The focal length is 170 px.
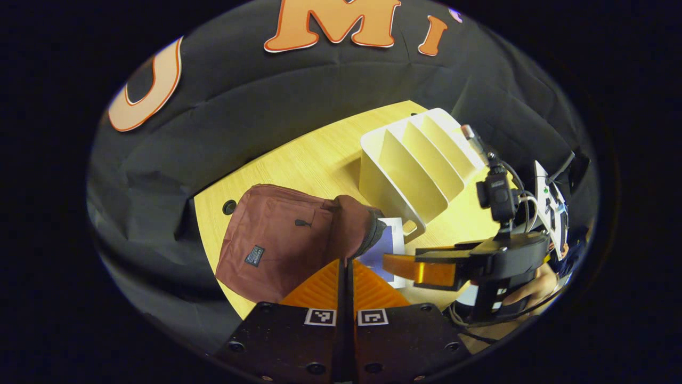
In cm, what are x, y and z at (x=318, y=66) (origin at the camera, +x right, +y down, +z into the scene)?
(-5.4, -35.7, 30.0)

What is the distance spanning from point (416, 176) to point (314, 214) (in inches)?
9.50

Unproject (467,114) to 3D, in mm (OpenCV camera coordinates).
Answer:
(850, -615, 782)

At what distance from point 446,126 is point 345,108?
0.35 metres

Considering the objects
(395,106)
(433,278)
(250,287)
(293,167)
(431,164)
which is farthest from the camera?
(395,106)

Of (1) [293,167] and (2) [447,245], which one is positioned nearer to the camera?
(2) [447,245]

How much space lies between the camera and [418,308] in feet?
0.20

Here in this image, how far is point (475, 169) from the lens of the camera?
34.9 centimetres

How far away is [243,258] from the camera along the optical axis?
283mm

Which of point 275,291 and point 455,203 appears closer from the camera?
point 275,291

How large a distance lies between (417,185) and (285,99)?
0.41 meters

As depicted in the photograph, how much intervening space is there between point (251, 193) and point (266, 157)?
0.23 metres

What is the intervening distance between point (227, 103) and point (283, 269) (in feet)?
1.36

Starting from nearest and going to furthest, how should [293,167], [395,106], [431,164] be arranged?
[431,164] < [293,167] < [395,106]

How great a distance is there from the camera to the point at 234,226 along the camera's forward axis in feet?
1.03

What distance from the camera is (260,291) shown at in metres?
0.25

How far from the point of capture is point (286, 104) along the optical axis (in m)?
0.37

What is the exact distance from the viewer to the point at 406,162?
35.4 cm

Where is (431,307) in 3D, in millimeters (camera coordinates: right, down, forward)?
(47, 66, 60)

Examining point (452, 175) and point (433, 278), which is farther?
point (452, 175)

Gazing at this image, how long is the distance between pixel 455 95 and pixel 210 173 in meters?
1.34

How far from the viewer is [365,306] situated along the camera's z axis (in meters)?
0.07

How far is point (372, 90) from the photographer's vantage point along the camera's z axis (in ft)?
1.67
